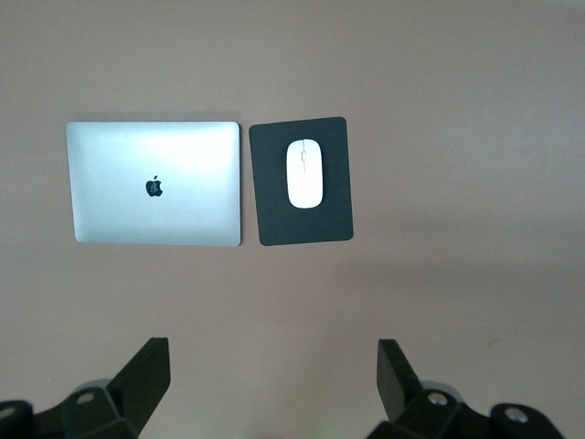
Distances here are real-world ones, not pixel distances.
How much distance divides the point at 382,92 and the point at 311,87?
117mm

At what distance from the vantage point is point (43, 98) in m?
0.609

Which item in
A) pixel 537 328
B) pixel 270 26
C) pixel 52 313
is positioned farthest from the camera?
pixel 52 313

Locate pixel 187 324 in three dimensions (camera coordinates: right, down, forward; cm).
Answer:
(-20.0, 18.7, 65.6)

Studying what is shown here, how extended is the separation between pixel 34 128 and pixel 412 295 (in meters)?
0.730

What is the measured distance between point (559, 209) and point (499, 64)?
0.262m

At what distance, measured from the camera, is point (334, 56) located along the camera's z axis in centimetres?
57.4

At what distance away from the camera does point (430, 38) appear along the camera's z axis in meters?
0.563

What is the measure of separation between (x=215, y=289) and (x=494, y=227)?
1.638 feet

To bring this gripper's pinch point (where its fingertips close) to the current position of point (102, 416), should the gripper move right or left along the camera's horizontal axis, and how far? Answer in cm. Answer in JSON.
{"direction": "left", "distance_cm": 4.2}

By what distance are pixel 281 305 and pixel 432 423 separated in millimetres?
560

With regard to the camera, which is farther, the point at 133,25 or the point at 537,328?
the point at 537,328

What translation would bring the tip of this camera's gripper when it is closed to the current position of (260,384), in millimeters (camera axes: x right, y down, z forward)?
(-56, 242, 502)

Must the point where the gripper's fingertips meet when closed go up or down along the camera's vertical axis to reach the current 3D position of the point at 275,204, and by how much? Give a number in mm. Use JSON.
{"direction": "up", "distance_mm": 95}

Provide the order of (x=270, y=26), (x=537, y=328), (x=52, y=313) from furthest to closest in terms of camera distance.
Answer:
(x=52, y=313) > (x=537, y=328) > (x=270, y=26)

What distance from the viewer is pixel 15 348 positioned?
68.3 centimetres

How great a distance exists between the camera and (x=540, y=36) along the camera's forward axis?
553 mm

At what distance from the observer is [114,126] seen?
0.603 meters

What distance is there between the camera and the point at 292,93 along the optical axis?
0.587m

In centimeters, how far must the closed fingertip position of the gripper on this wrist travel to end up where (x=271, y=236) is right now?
46.3

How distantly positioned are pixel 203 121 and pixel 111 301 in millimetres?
374

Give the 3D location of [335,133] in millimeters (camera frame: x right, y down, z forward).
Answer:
(66, -149, 592)

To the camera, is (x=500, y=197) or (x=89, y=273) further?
(x=89, y=273)

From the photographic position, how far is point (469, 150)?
58.4 centimetres

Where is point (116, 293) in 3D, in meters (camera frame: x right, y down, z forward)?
(-0.333, 0.129, 0.655)

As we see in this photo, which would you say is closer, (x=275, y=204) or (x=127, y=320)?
(x=275, y=204)

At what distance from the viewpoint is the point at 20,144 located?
24.54 inches
